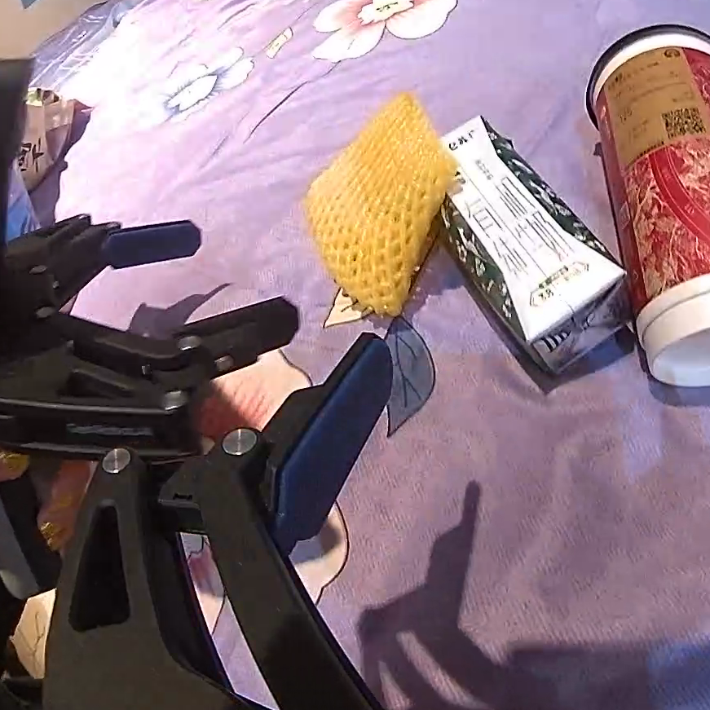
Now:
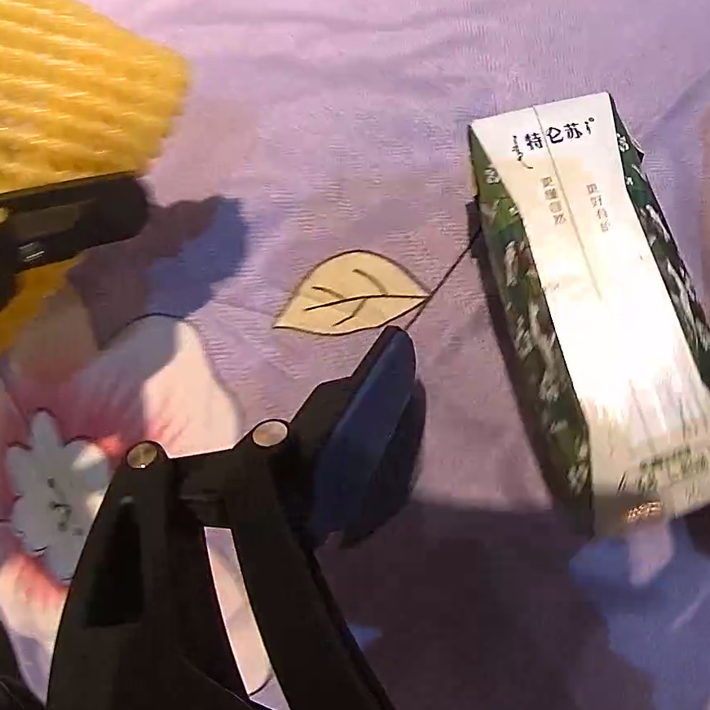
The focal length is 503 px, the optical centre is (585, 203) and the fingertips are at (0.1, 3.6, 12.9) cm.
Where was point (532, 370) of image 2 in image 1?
[471, 265]
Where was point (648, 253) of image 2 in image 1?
[516, 179]
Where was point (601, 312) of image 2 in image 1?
[496, 215]
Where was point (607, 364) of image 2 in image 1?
[506, 240]
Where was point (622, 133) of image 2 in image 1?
[491, 131]
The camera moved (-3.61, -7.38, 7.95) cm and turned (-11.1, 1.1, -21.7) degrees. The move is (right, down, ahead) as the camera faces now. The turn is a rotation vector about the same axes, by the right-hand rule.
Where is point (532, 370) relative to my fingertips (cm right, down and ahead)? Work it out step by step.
Match in image 1: (471, 265)
Lens distortion: small
Corrected for the turn = (471, 265) rotated by (11.1, -1.1, 21.7) degrees = (464, 121)
Disparity in y = 121 - 370 = -249 px
Pixels from centre = 121 - 203 = -82 px
Depth = (focal length * move down - pixels from centre * move ahead) / disparity = (503 * (-7.38) - (-82) * 7.95) / (-249) = (-3712.14 - (-651.9)) / (-249) = -3060.24 / (-249) = 12.3 cm
Right of the camera ~ -1.4 cm
Down from the camera ~ 4.3 cm
From the fingertips = (right, down, depth) - fingertips = (-1.4, 4.3, 12.3) - (0.1, 3.6, 12.9) = (-1.5, 0.7, -0.6) cm
Between the fingers? yes
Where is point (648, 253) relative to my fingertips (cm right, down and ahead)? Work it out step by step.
Match in image 1: (516, 179)
Lens distortion: small
Corrected for the turn = (516, 179) rotated by (11.1, -1.1, 21.7) degrees = (537, 54)
Disparity in y = 54 - 253 = -199 px
Pixels from centre = 54 - 203 = -149 px
Depth = (focal length * move down - pixels from centre * move ahead) / disparity = (503 * (-7.38) - (-149) * 7.95) / (-199) = (-3712.14 - (-1184.55)) / (-199) = -2527.59 / (-199) = 12.7 cm
Right of the camera = (x - centre x) * depth / focal length = (648 - 585) * 12.7 / 503 = 1.6 cm
Down from the camera = (y - centre y) * depth / focal length = (253 - 203) * 12.7 / 503 = 1.3 cm
From the fingertips = (right, down, depth) - fingertips = (1.6, 1.3, 12.7) - (0.1, 3.6, 12.9) = (1.5, -2.3, -0.2) cm
Between the fingers? no
